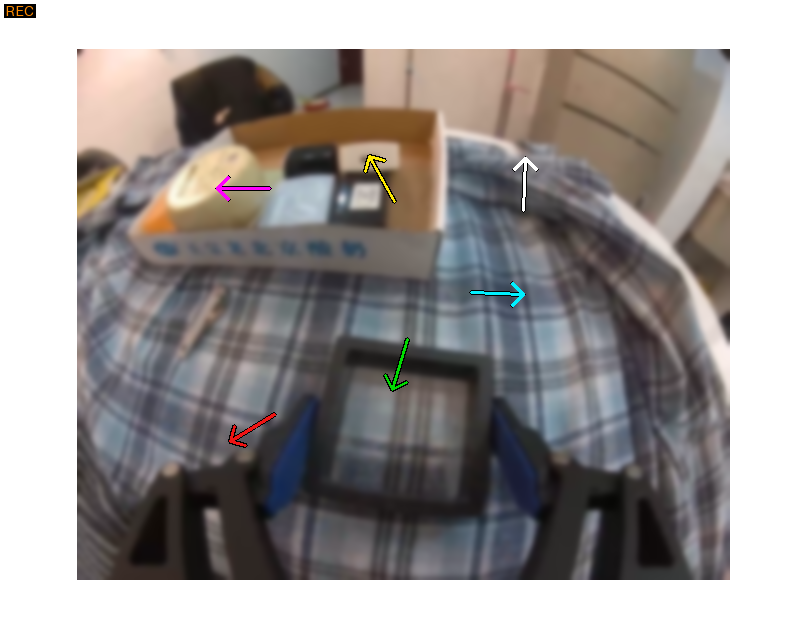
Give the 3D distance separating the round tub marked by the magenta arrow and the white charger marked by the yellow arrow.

about 11.1 centimeters

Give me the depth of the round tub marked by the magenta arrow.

about 12.4 centimeters

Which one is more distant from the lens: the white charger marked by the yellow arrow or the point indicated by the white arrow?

the point indicated by the white arrow

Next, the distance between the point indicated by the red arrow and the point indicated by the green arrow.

about 8.5 centimeters

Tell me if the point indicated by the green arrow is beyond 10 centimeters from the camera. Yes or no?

yes

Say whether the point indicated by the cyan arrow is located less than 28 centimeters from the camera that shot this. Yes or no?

yes

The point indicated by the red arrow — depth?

about 10.6 centimeters

